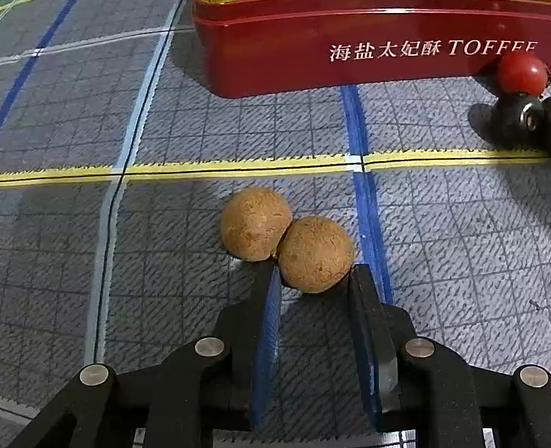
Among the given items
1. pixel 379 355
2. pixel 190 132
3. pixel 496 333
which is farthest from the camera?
pixel 190 132

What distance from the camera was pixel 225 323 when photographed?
9.2cm

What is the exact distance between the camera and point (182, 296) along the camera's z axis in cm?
13.4

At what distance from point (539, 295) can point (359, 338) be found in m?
0.085

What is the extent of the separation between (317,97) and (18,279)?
0.537 feet

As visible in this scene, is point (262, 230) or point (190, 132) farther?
point (190, 132)

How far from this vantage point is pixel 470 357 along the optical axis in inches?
4.49

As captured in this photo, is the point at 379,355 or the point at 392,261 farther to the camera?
the point at 392,261

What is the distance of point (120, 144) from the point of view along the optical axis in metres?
0.169

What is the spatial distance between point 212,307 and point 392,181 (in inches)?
3.41

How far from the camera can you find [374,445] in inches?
4.16

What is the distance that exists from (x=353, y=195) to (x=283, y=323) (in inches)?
2.26

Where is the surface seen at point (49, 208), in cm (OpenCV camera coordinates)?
(-10.5, -0.4, 15.4)

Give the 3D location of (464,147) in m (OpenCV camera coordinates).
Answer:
(0.086, -0.034, 0.156)

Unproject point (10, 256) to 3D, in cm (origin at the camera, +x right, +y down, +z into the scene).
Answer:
(-12.2, 1.9, 14.4)

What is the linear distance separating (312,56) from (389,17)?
1.56 inches

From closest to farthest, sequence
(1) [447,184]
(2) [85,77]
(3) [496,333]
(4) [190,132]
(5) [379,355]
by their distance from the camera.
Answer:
1. (5) [379,355]
2. (3) [496,333]
3. (1) [447,184]
4. (4) [190,132]
5. (2) [85,77]

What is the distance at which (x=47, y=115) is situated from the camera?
184mm

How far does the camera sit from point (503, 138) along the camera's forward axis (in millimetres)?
150

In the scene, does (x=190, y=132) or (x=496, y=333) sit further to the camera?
(x=190, y=132)

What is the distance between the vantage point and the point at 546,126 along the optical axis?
14.0cm

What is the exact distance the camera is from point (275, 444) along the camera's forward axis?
0.357 feet
